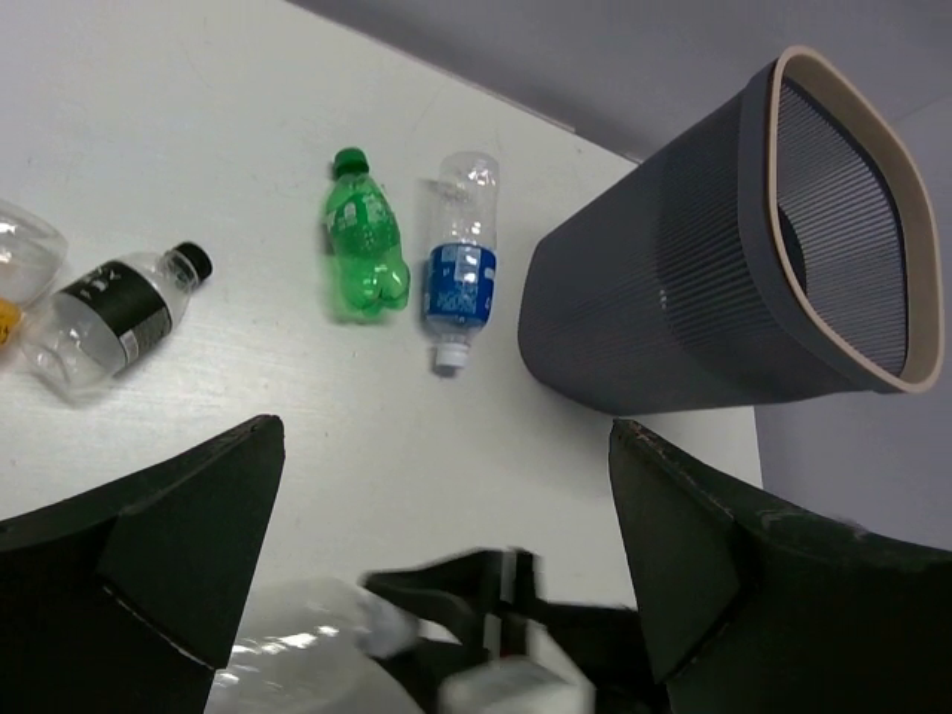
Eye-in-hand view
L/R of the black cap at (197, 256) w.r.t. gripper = left
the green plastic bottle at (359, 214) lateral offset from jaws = 3.4 inches left
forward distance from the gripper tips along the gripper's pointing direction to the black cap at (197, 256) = 10.4 inches
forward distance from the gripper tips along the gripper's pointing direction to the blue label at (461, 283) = 12.5 inches
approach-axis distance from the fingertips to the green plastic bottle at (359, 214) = 13.1 inches
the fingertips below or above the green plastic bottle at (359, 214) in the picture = below
